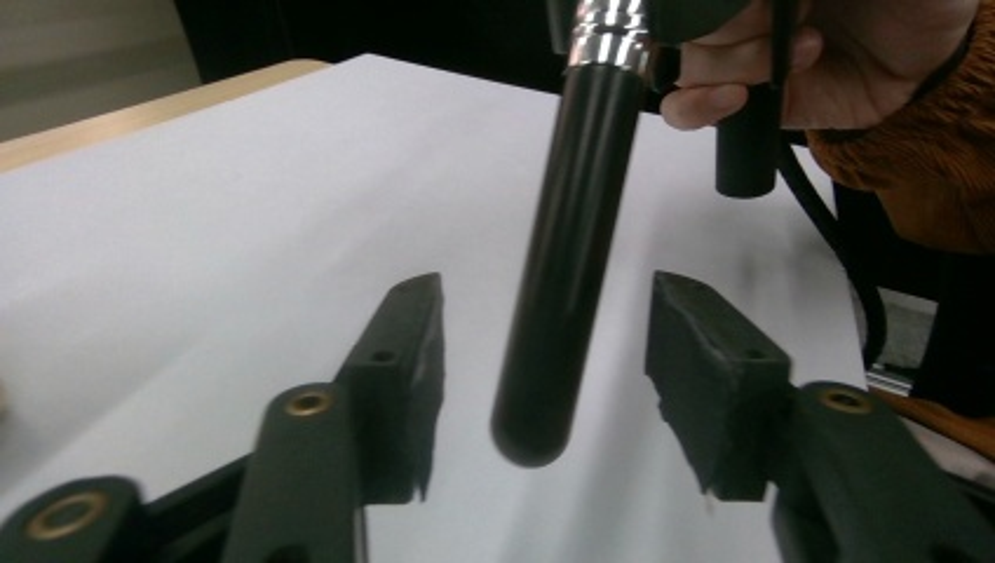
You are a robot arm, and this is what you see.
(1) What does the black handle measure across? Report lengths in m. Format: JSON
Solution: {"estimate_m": 0.015}
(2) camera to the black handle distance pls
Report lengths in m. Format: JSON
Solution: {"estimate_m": 0.095}
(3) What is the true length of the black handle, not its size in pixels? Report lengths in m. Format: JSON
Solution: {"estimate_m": 0.076}
